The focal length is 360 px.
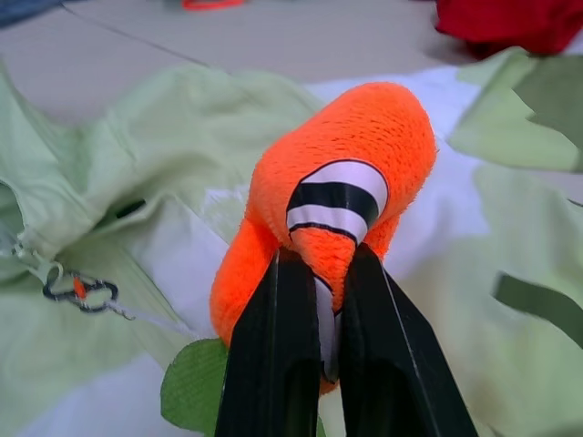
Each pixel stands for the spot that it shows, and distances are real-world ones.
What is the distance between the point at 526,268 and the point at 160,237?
0.19m

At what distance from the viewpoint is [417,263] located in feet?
0.59

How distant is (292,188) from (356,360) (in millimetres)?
38

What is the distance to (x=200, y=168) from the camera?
0.25m

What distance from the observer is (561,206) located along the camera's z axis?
0.643 ft

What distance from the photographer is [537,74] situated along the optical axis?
288 millimetres

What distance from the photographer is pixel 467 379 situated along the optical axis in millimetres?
137

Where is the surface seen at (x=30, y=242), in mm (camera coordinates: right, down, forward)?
(-143, 14, 200)

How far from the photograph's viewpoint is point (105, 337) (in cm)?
16.2

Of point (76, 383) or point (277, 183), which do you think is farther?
point (76, 383)

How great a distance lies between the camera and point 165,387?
3.19 inches

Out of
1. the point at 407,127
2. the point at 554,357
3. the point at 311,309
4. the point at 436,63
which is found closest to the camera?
the point at 311,309

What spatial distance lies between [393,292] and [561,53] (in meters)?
0.35

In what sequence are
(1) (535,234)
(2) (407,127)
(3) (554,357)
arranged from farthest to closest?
(1) (535,234), (3) (554,357), (2) (407,127)

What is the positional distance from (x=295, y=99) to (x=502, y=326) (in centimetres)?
21.9

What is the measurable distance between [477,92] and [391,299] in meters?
0.28

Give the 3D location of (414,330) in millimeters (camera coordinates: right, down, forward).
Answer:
(23, 20, 64)

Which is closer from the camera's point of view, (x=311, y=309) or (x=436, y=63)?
(x=311, y=309)

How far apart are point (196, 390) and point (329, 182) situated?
55 millimetres

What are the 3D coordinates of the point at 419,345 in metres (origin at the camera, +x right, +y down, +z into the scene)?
(0.023, 0.022, 0.062)

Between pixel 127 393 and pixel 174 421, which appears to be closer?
pixel 174 421

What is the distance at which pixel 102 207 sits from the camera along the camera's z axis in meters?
0.23

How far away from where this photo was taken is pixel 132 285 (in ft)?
0.61
